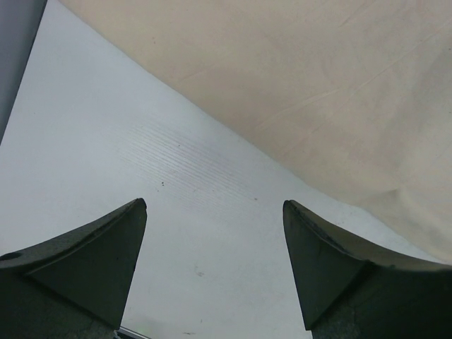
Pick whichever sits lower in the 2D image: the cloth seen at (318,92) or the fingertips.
The fingertips
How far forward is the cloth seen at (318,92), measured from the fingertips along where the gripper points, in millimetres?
~177 mm
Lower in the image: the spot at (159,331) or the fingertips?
The spot at (159,331)
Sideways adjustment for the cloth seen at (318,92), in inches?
Right 4.1 in
